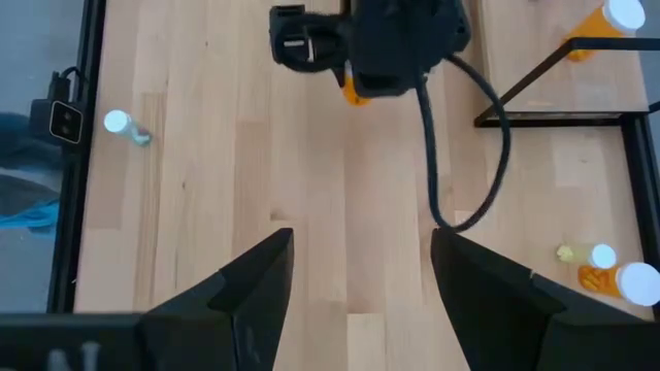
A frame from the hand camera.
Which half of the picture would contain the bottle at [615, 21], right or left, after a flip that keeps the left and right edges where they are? Right.
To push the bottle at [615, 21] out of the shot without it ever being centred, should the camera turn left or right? Left.
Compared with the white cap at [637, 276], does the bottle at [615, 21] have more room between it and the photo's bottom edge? Yes.
